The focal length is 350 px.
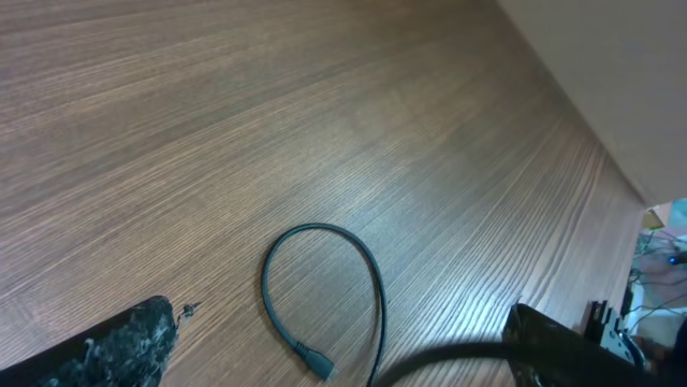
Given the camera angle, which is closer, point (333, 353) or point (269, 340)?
point (269, 340)

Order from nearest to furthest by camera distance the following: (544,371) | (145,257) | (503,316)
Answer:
(544,371) < (145,257) < (503,316)

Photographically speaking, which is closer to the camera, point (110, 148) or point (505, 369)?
point (110, 148)

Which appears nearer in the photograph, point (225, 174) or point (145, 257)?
point (145, 257)

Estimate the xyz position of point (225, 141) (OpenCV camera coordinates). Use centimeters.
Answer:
(-11.3, -5.1, 33.3)

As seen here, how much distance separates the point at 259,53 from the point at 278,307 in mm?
274

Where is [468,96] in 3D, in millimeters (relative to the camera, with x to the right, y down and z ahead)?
(203, -160, 566)

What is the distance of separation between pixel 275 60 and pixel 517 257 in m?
0.411

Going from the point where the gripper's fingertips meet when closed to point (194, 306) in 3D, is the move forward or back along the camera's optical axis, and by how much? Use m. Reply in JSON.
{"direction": "forward", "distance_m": 0.177}

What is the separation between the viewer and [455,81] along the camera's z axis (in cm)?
56.1

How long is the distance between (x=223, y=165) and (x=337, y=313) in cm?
17.5

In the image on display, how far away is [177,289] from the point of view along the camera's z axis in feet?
0.888

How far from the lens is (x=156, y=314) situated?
86 millimetres

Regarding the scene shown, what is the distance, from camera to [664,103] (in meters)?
0.656

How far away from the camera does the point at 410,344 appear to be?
0.354 meters

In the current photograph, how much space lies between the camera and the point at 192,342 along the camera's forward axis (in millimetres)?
263

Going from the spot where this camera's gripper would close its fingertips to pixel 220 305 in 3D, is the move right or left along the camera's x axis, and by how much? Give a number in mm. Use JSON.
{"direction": "left", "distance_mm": 99}

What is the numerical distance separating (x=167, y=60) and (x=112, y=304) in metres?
0.225

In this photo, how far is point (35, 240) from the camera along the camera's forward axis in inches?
9.43

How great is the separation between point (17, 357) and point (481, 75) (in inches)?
26.33

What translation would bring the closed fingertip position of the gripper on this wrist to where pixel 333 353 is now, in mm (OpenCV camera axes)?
(-9, 109, 217)

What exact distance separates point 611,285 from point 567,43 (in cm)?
48.1

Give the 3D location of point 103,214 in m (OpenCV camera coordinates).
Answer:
(-0.184, 0.015, 0.264)

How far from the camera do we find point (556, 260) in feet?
1.731

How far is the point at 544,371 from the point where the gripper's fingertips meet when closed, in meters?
0.050

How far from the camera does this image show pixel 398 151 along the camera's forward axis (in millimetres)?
442

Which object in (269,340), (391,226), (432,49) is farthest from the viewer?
(432,49)
